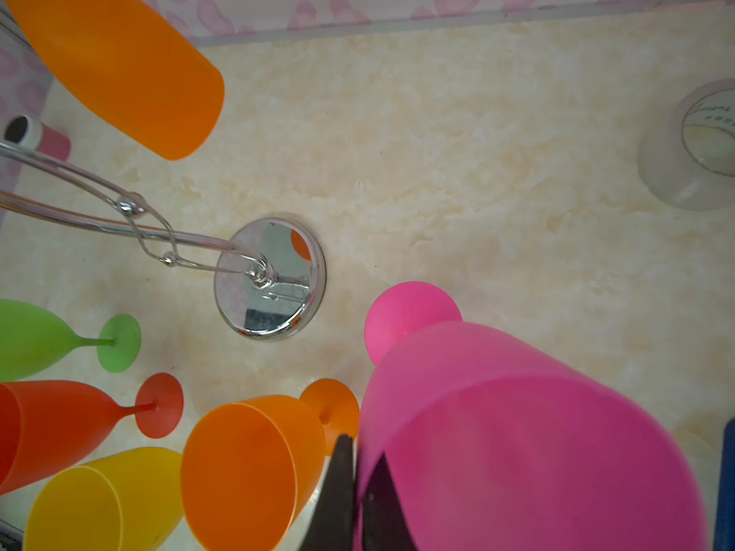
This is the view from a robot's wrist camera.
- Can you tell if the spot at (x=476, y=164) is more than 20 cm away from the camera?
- Yep.
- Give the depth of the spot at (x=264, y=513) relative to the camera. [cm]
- 21.0 cm.
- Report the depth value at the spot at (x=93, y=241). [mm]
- 465 mm.
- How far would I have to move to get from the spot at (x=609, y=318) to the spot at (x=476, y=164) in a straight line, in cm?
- 20.2 cm.
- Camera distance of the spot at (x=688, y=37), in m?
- 0.348 m.
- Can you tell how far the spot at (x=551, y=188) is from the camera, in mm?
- 345 mm.
